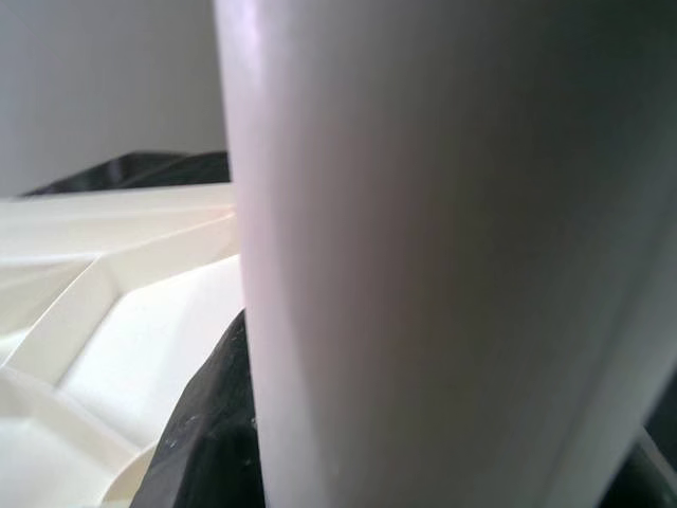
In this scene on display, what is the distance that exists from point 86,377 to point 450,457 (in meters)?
0.212

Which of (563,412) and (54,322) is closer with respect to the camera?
(563,412)

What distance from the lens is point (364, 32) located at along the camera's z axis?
0.048m

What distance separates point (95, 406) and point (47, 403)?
0.024 m

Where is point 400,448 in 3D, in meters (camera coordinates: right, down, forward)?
(0.009, 0.029, 0.061)

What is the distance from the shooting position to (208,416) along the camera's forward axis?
0.209 feet

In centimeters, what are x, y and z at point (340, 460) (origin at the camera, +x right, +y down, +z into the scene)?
(0.0, 3.2, 6.4)

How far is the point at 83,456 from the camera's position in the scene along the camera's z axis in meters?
0.180

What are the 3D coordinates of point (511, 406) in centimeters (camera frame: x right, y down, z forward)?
(2.4, 2.2, 5.9)

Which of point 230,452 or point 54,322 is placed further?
point 54,322

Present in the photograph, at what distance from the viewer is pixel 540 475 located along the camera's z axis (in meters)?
0.066

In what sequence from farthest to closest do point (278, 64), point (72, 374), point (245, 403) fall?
point (72, 374) → point (245, 403) → point (278, 64)

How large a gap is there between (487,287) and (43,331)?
26.1 cm

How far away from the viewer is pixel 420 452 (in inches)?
2.40

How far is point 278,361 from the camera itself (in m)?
0.063

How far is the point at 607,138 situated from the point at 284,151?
1.42 inches

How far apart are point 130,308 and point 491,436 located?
243 mm

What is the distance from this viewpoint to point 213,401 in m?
0.066

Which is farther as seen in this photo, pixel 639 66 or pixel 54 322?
pixel 54 322

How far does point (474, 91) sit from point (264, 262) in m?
0.035

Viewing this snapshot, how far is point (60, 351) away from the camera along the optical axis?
22.7 centimetres

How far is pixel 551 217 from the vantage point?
1.94 inches

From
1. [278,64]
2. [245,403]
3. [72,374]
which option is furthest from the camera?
[72,374]
